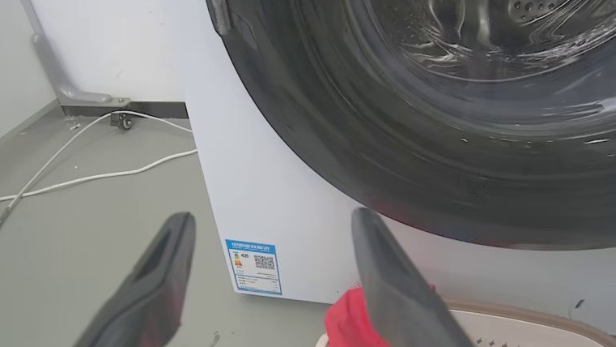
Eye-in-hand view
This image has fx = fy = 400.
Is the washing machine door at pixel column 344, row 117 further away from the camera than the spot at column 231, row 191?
no

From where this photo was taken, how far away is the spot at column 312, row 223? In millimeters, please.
Roughly 473 millimeters.

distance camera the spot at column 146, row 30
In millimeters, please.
Close to 995 millimeters.

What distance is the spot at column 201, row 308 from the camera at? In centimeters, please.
Its depth is about 60.9 centimeters.

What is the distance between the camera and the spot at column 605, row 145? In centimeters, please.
Approximately 32.4 centimeters.

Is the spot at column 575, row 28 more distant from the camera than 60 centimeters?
no

